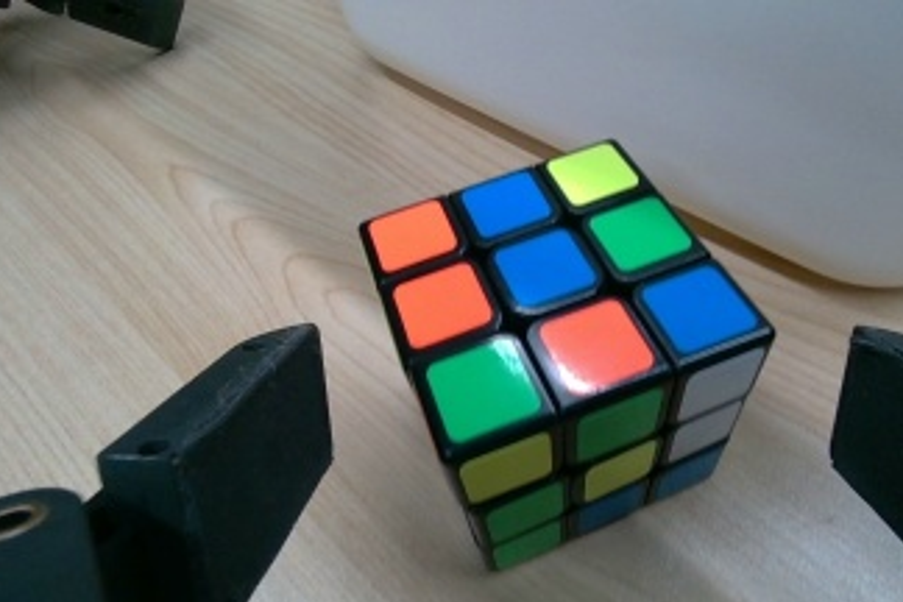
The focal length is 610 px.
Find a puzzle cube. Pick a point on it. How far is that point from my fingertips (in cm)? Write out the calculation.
Where the fingertips would meet: at (578, 369), depth ≈ 11.2 cm
Puzzle cube: at (583, 338), depth ≈ 9.6 cm
Ahead = object depth - fingertip depth = 9.6 - 11.2 = -1.6 cm
Right of the fingertips ≈ 0.0 cm
Down from the fingertips ≈ -0.6 cm
Total distance = √(ahead² + right² + down²) = √((-1.6)² + 0.0² + (-0.6)²) = 1.7 cm
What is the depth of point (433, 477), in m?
0.145
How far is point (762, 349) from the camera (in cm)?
9.7
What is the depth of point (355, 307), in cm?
17.8
